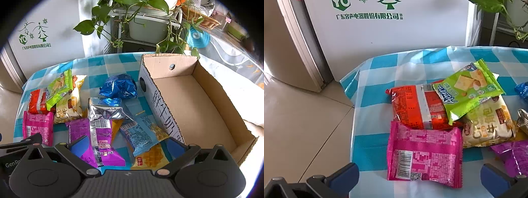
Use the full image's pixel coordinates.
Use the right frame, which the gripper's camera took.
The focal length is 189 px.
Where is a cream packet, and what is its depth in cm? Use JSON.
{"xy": [488, 125], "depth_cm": 21.1}
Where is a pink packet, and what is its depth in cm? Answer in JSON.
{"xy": [424, 156], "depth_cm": 21.1}
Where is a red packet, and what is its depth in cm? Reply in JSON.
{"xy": [415, 110], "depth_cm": 24.3}
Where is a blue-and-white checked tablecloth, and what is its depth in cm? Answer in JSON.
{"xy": [412, 66], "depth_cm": 35.8}
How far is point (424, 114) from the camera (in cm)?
23.5
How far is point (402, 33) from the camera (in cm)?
43.4
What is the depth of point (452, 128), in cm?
23.9
